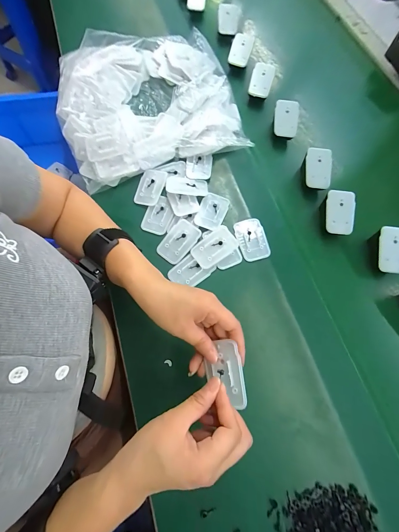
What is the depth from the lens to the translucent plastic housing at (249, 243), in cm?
38.6
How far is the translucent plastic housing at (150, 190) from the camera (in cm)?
41.2
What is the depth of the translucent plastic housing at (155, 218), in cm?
40.1
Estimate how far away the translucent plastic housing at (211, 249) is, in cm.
37.6
